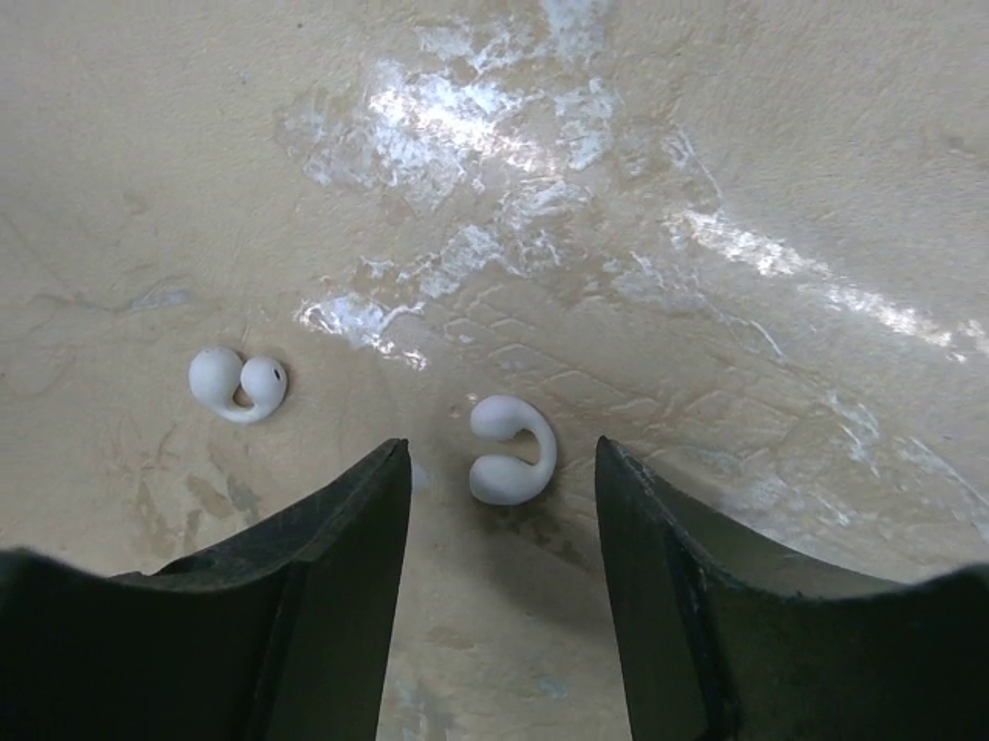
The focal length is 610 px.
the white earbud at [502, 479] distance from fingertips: 1.7 cm
